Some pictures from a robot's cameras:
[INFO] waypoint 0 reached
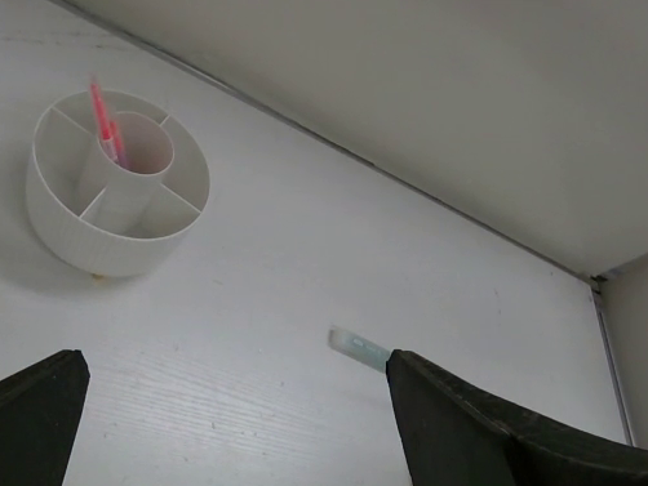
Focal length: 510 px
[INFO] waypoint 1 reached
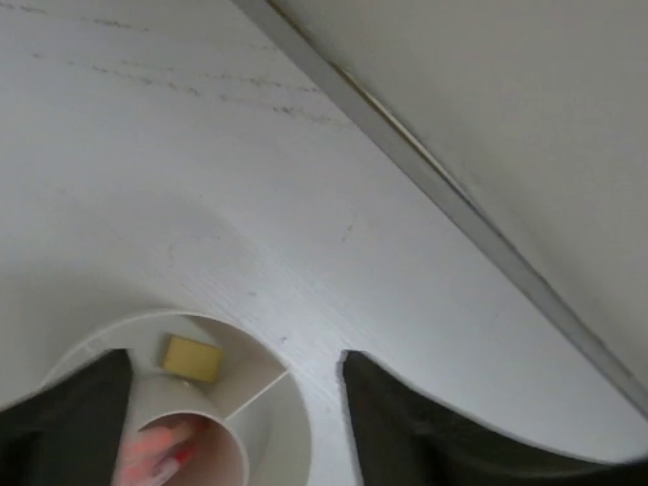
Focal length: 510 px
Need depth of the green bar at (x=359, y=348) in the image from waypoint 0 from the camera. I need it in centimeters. It's about 57.3 cm away.
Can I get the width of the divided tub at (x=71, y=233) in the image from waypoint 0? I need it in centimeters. About 14.1 cm across.
